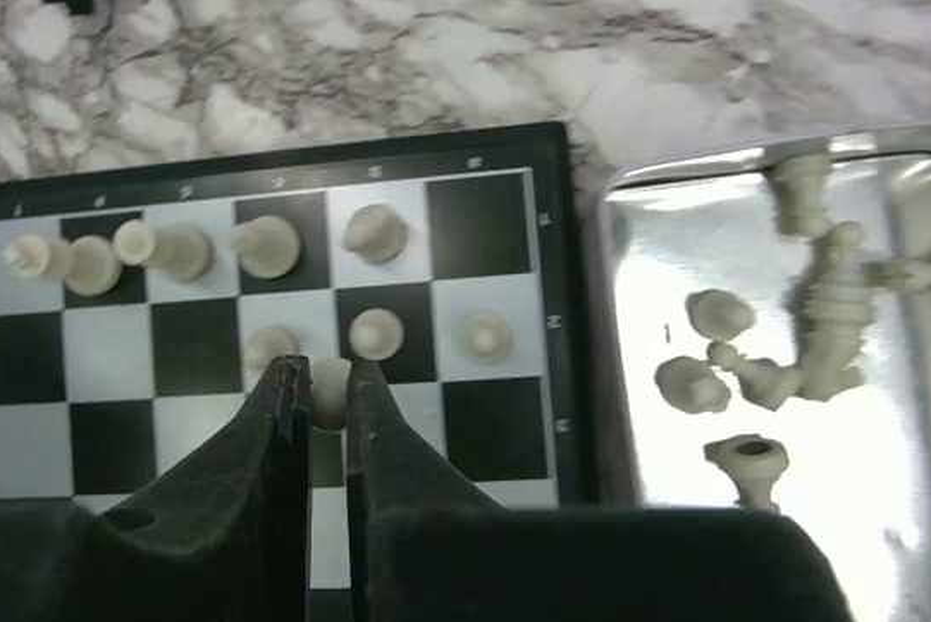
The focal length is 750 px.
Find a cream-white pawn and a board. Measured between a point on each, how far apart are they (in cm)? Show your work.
Cream-white pawn: at (169, 248), depth ~ 24.0 cm
Board: at (2, 390), depth ~ 25.8 cm
Difference in the image plane ~ 7.9 cm
Depth difference = 25.8 - 24.0 = 1.8 cm
Total distance = sqrt(difference in the image plane**2 + depth difference**2) = sqrt(7.9**2 + 1.8**2) = 8.1 cm
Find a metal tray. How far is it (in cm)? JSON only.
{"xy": [930, 488], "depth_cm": 22.2}
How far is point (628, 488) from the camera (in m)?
0.221
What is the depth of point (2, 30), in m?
0.283
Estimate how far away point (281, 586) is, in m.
0.083
